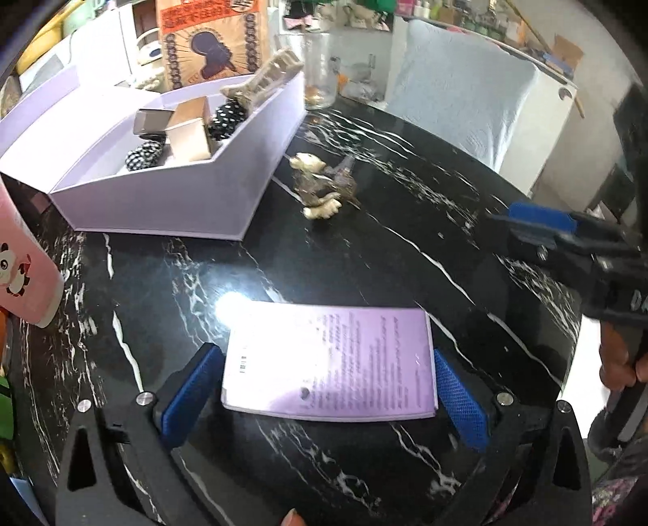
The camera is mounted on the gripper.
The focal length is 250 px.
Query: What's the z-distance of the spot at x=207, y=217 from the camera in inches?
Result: 5.3 inches
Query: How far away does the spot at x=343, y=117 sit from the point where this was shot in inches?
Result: 10.1 inches
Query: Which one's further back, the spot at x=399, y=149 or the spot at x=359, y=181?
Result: The spot at x=399, y=149
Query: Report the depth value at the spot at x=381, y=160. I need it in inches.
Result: 8.0 inches
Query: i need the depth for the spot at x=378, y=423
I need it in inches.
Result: 3.8 inches
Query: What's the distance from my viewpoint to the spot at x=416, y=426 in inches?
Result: 3.7 inches
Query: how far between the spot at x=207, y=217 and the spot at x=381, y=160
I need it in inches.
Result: 6.1 inches
